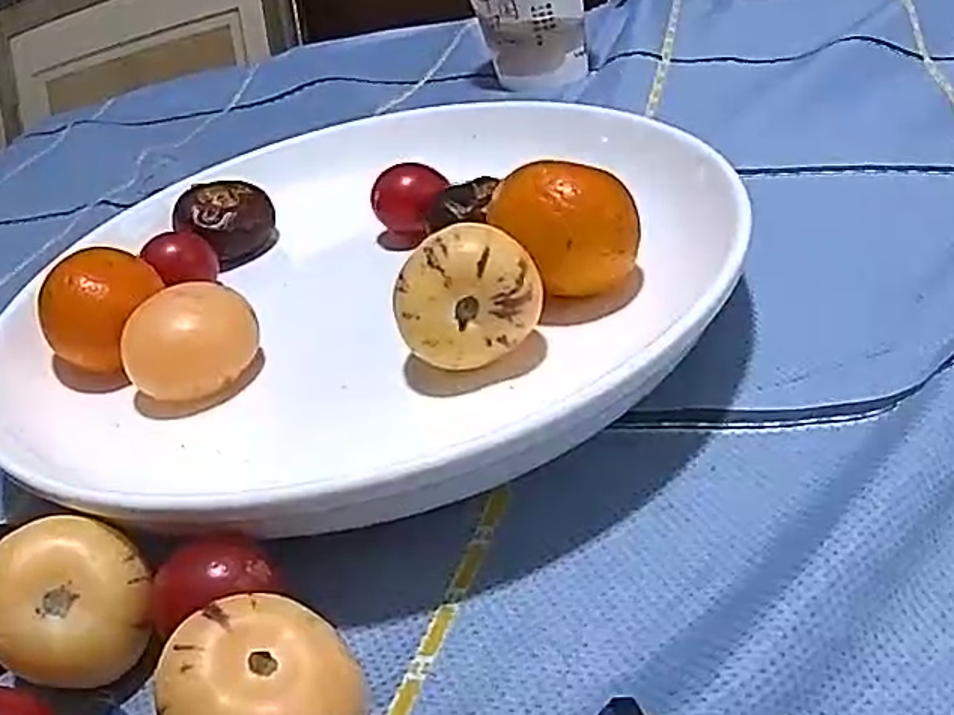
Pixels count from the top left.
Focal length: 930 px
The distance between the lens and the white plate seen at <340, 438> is 25.7 centimeters.
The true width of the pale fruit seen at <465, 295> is 4.1 centimeters.
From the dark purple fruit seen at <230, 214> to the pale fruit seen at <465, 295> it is 14.9 centimeters.
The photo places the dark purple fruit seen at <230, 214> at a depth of 35.5 centimeters.
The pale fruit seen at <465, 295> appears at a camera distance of 24.4 centimeters.
